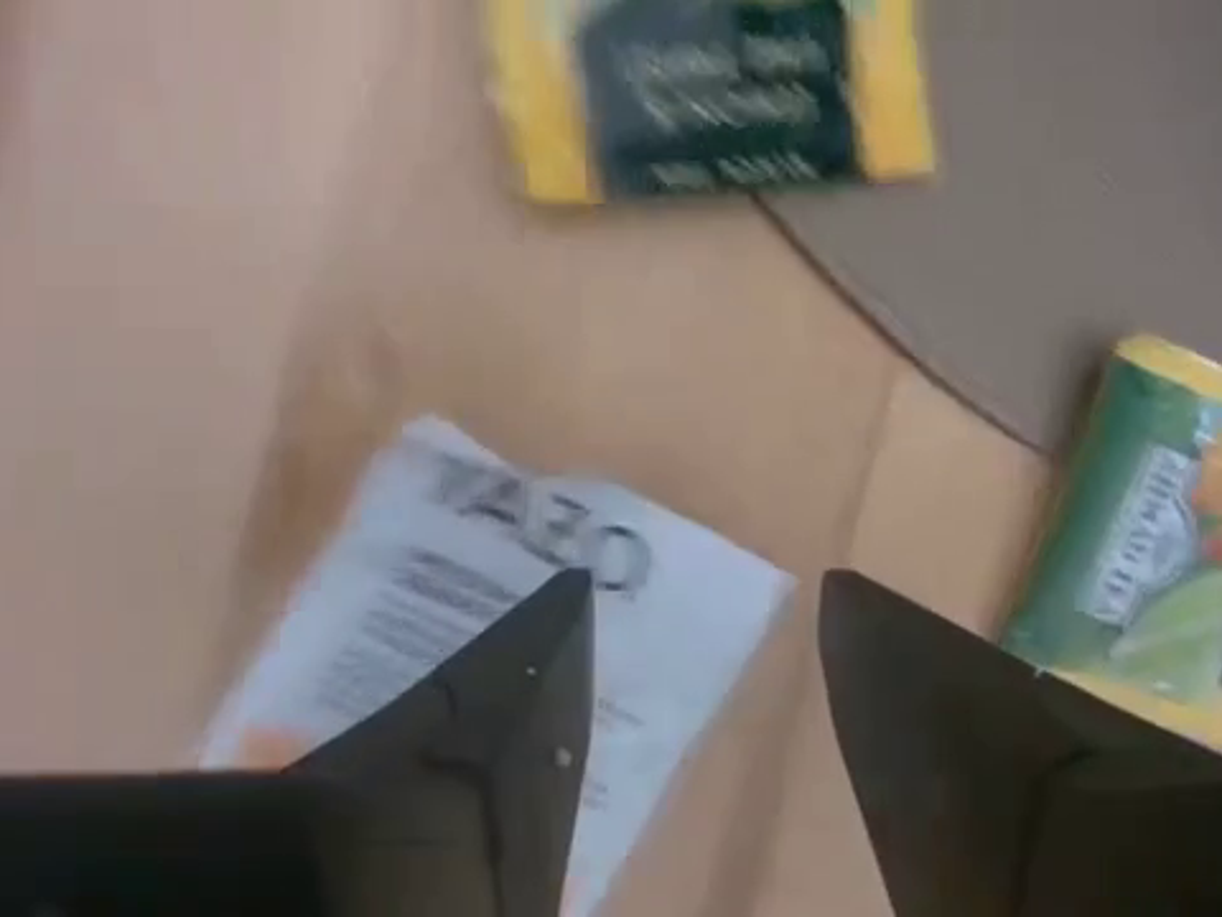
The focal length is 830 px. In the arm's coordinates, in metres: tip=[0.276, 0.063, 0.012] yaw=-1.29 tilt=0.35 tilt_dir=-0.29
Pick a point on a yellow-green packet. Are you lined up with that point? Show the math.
Yellow-green packet: at (673, 98)
Where the gripper would land: (674, 567)
Error right in the picture ≈ -0.002 m
Error up in the picture ≈ 0.071 m
Picture right, in the arm's axes = (cos(yaw), sin(yaw)) = (cos(-1.29), sin(-1.29)) = (0.277, -0.961)
Picture up, in the arm's axes = (-sin(yaw), cos(yaw)) = (0.961, 0.277)
Move = error right × picture right + error up × picture up = -0.002 × (0.277, -0.961) + 0.071 × (0.961, 0.277) = (0.068, 0.022) m
New position = tip + move = (0.276, 0.063) + (0.068, 0.022) = (0.344, 0.085) m
Length of the move = √(0.068² + 0.022²) = 0.071 m
Lined up (within 0.02 m)? 0.071 ≥ 0.02, so no
